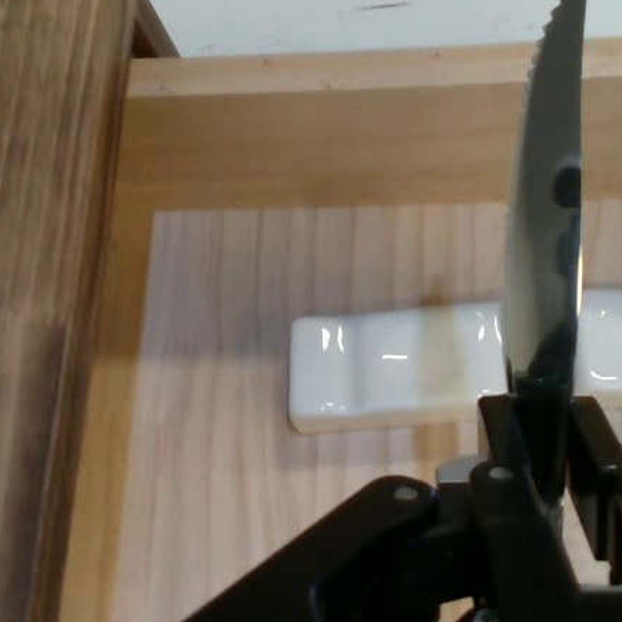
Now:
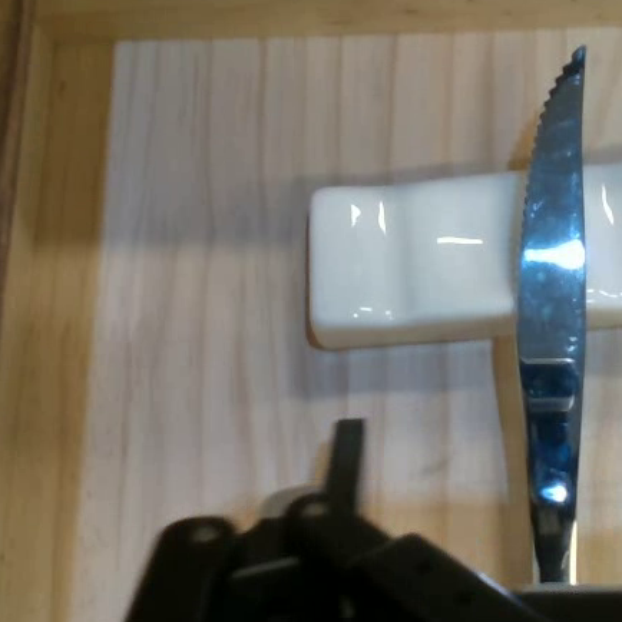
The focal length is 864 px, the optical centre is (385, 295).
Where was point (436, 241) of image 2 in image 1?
[381, 356]
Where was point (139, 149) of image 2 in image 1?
[169, 289]
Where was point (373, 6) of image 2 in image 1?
[337, 190]
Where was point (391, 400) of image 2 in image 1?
[349, 471]
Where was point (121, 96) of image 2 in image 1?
[157, 251]
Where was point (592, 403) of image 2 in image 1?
hidden
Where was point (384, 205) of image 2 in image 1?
[344, 330]
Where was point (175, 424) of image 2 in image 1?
[190, 491]
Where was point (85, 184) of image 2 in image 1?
[129, 314]
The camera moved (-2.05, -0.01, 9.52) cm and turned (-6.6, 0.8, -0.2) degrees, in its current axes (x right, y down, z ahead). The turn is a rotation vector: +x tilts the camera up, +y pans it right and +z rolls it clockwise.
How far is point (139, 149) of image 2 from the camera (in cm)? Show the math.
Same point in image 1: (169, 289)
Lens distortion: small
Without the rotation = (169, 289) rotated by (6.6, -0.8, 0.2) degrees = (155, 188)
Parallax in y = 188 - 149 = 39 px
Pixels from centre = 188 - 295 = -107 px
Depth = (focal length * move down - pixels from centre * move ahead) / parallax = (864 * (-0.01) - (-107) * 9.52) / 39 = (-8.64 - (-1018.64)) / 39 = 1010 / 39 = 25.9 cm
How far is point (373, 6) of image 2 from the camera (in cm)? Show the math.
Same point in image 1: (337, 190)
Lens distortion: small
Without the rotation = (337, 190) rotated by (6.6, -0.8, 0.2) degrees = (324, 87)
Parallax in y = 87 - 6 = 81 px
Pixels from centre = 87 - 295 = -208 px
Depth = (focal length * move down - pixels from centre * move ahead) / parallax = (864 * (-0.01) - (-208) * 9.52) / 81 = (-8.64 - (-1980.16)) / 81 = 1971.52 / 81 = 24.3 cm
